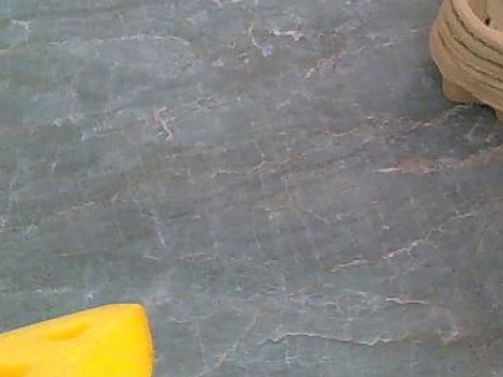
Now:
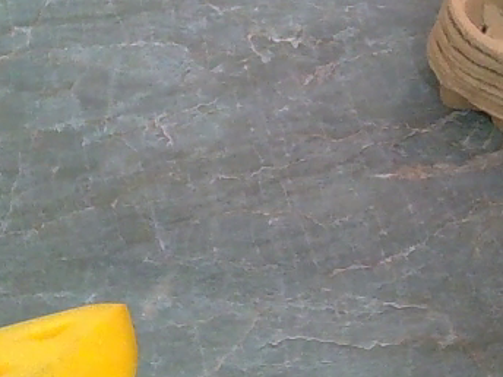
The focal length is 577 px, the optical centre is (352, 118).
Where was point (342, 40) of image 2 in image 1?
[344, 33]
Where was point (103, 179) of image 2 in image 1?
[102, 173]
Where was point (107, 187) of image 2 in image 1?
[106, 182]
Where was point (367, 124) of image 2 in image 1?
[369, 118]
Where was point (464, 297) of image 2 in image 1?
[467, 292]
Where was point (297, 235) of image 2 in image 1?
[298, 231]
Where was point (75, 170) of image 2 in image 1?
[74, 165]
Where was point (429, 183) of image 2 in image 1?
[431, 177]
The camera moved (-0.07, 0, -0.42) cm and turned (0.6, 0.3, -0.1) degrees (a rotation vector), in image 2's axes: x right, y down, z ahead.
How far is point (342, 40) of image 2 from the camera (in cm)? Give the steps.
Same point in image 1: (344, 33)
Lens distortion: small
Corrected for the turn = (344, 33) rotated by (-0.6, -0.3, 0.1) degrees = (341, 39)
Parallax in x = 341 - 342 = -1 px, too small to triangulate
Depth by eye ≈ 41.3 cm
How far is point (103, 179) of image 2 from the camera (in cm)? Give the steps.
Same point in image 1: (102, 173)
Lens distortion: small
Corrected for the turn = (102, 173) rotated by (-0.6, -0.3, 0.1) degrees = (98, 179)
Parallax in x = 98 - 103 = -5 px, too small to triangulate
Depth by eye ≈ 32.6 cm
